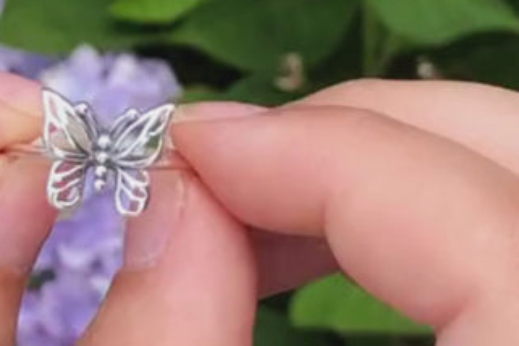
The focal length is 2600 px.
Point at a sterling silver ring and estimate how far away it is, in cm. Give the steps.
Pixel: (104, 154)
Edge pixels: (10, 149), (185, 162)
Apparent size = √((185 - 10)² + (162 - 149)²) = 175 px
Real size ≈ 1.9 cm
Distance from the camera = focal length × real size / apparent size = 2600 × 1.9 / 175 = 28.2 cm
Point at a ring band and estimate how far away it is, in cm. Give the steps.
Pixel: (159, 167)
Edge pixels: (4, 151), (189, 164)
Apparent size = √((189 - 4)² + (164 - 151)²) = 185 px
Real size ≈ 2.1 cm
Distance from the camera = focal length × real size / apparent size = 2600 × 2.1 / 185 = 29.5 cm
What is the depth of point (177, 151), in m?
0.292
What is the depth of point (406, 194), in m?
0.275
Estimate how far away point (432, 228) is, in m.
0.272
